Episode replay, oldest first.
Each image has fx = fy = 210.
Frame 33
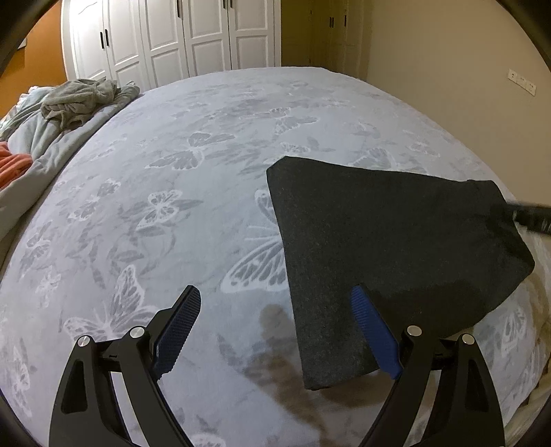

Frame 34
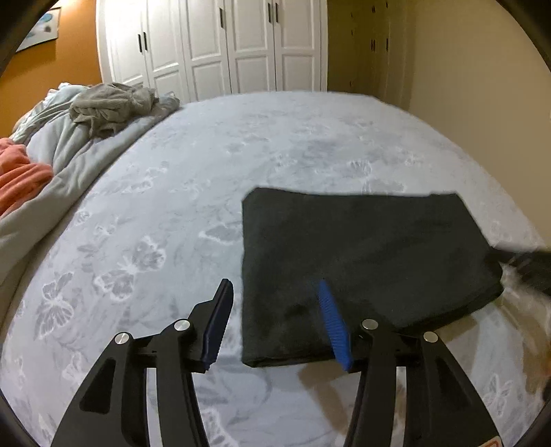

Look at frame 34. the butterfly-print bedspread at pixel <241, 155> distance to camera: 44.8 cm
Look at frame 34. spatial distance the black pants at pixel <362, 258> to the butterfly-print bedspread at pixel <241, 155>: 35.9 cm
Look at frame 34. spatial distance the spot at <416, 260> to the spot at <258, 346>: 17.2 cm
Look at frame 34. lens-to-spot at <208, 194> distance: 34.6 cm
